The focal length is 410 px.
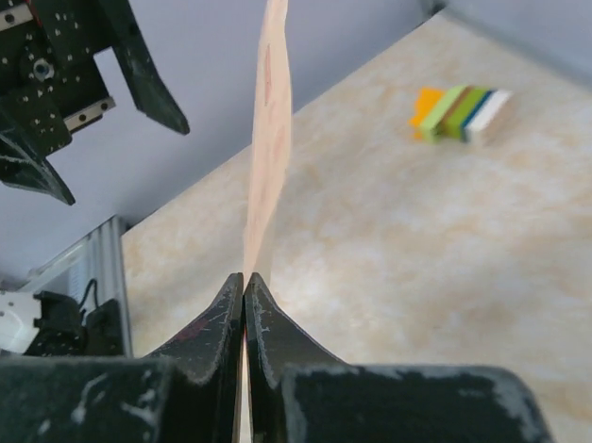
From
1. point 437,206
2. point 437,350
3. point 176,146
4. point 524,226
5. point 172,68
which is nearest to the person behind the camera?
point 437,350

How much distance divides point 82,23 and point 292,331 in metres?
0.287

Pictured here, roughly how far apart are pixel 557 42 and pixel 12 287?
1.049m

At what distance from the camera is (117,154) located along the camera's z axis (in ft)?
2.397

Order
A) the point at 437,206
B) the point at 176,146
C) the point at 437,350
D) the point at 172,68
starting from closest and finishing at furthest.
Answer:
the point at 437,350 < the point at 437,206 < the point at 172,68 < the point at 176,146

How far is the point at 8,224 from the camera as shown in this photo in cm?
73.7

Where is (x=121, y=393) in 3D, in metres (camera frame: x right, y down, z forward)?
(-0.014, 0.014, 0.031)

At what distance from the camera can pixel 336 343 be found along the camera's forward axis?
48.2cm

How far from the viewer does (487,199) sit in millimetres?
499

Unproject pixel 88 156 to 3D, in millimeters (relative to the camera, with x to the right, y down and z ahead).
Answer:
(-380, -118, 712)

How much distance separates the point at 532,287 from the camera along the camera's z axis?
0.430m

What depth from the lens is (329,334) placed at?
49.1cm

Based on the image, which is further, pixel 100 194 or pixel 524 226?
pixel 100 194

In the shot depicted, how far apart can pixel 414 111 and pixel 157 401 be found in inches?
25.24

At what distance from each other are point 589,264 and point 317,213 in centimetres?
31.2

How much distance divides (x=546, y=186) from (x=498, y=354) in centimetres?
20.0

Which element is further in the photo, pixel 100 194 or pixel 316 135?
pixel 100 194

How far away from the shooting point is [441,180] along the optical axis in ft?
1.768

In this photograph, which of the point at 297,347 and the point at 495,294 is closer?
the point at 297,347

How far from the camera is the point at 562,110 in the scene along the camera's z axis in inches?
20.47

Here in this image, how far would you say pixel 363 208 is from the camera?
1.859ft

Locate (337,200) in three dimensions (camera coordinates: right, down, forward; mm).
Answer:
(58, -30, 592)

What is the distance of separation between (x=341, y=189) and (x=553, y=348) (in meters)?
0.313
